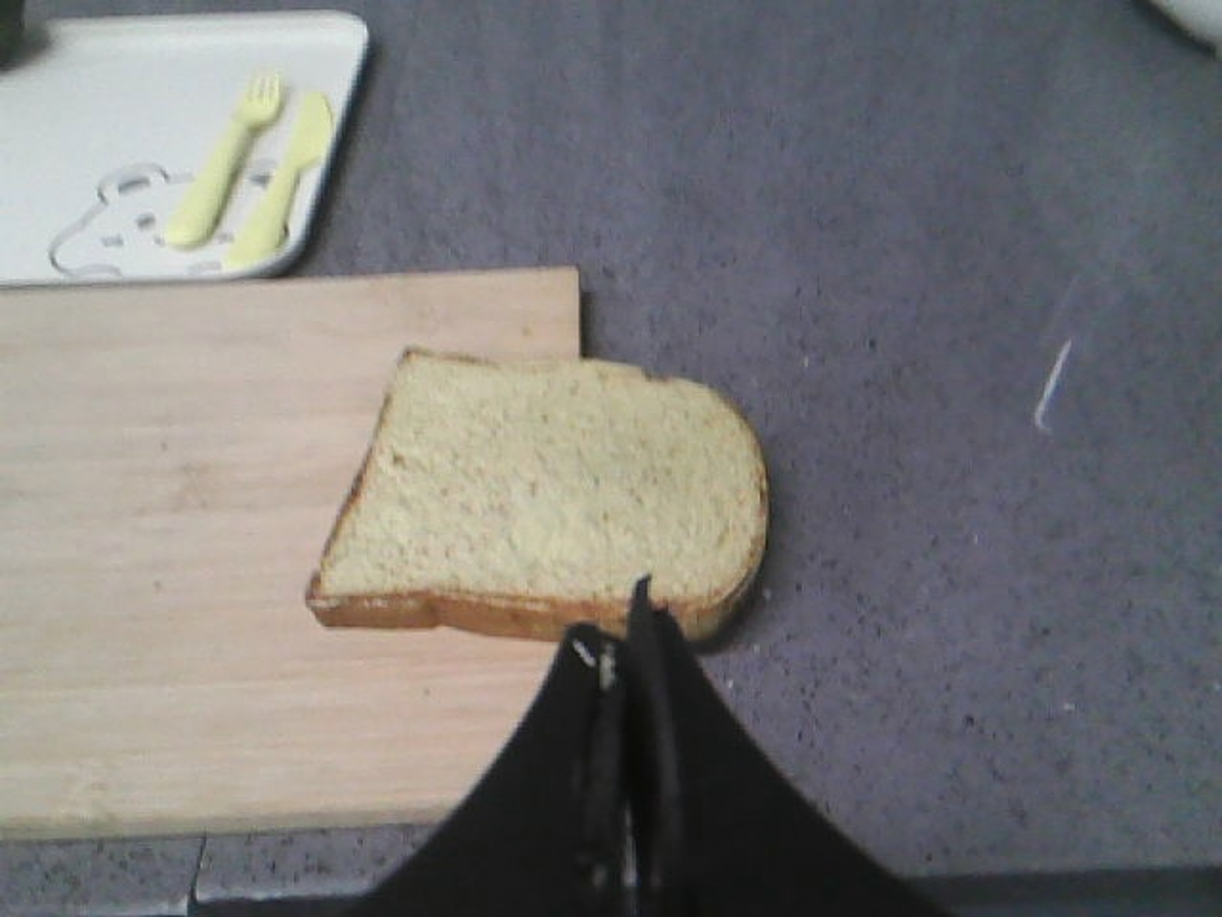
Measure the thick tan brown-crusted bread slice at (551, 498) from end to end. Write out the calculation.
Physical size ≈ 14.0 cm
Edges: (352, 490), (766, 508)
Size in the image = √((766 − 352)² + (508 − 490)²) = 414 px
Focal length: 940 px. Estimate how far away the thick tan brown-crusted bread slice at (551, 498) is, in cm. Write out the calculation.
Distance = focal length × physical size / size in the image = 940 × 14.0 / 414 = 31.8 cm
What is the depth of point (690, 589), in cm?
29.1
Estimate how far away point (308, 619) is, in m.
0.309
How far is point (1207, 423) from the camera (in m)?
0.372
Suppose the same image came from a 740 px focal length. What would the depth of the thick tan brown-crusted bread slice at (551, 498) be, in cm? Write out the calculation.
Distance = focal length × physical size / size in the image = 740 × 14.0 / 414 = 25.0 cm
